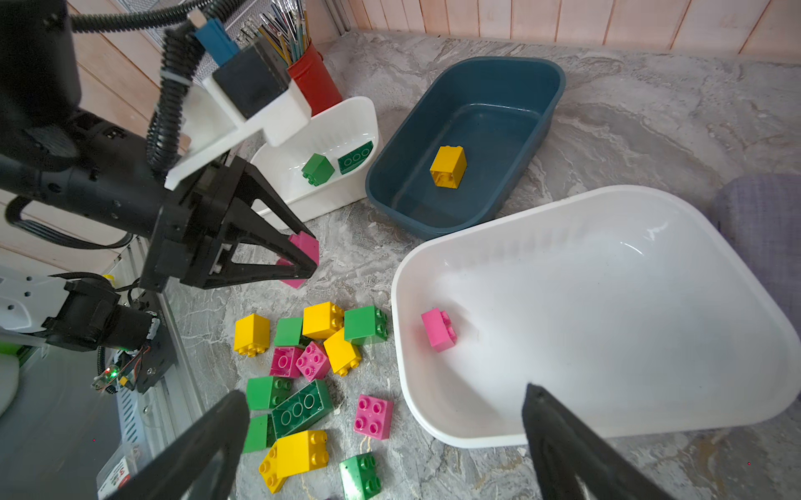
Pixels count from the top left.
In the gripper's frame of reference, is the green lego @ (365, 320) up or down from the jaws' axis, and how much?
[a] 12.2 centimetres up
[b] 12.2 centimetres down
b
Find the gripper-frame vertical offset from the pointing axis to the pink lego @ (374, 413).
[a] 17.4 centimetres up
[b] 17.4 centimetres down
b
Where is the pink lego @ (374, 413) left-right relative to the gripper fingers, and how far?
0.6 centimetres left
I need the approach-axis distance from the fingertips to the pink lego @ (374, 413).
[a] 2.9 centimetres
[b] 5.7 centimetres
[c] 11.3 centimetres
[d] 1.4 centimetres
c
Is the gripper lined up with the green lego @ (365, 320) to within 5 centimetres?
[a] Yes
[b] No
b
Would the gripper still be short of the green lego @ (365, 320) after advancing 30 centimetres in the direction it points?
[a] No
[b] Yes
a
